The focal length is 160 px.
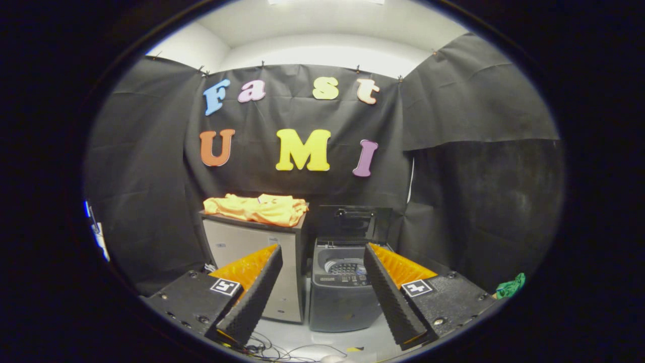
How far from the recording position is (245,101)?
0.919 m

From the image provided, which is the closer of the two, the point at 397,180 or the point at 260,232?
the point at 260,232

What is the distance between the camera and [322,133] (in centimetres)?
103.1

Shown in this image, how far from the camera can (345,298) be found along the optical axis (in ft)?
1.630

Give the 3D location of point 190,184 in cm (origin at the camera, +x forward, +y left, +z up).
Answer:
(90.8, 105.2, -0.7)

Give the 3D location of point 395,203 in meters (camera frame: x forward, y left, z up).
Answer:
(1.099, -0.498, -0.166)

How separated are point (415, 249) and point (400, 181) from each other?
577 millimetres

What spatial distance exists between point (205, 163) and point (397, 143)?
142.1 centimetres

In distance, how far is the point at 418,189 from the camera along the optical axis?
3.297 feet

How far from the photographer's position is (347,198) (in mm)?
1127

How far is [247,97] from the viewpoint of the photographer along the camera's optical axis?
3.005 ft

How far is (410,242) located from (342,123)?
1.066m

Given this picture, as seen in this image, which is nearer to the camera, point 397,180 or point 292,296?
point 292,296

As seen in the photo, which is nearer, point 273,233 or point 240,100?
point 273,233

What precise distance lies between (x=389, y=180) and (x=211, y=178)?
1.315 meters

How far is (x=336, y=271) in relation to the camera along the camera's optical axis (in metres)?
0.682

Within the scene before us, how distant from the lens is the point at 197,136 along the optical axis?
886 millimetres

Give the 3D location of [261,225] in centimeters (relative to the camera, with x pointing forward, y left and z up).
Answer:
(45.4, 20.0, -14.8)

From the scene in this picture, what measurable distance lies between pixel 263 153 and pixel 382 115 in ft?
2.930

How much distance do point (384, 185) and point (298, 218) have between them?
79.0 cm

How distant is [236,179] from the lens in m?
1.009
